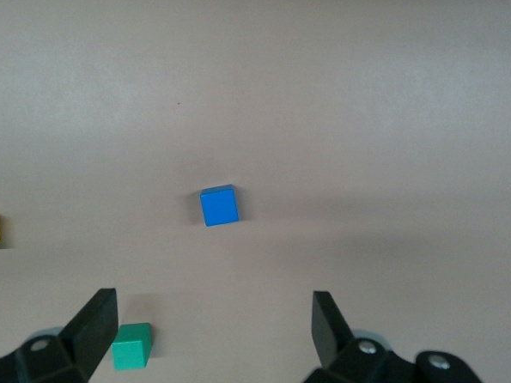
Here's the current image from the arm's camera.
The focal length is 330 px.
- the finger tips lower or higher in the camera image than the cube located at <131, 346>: higher
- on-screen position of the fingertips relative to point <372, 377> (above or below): above
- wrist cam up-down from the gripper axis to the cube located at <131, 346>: 9.6 in down
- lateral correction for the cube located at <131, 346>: 6.1 in left
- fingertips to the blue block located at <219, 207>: 13.0 in
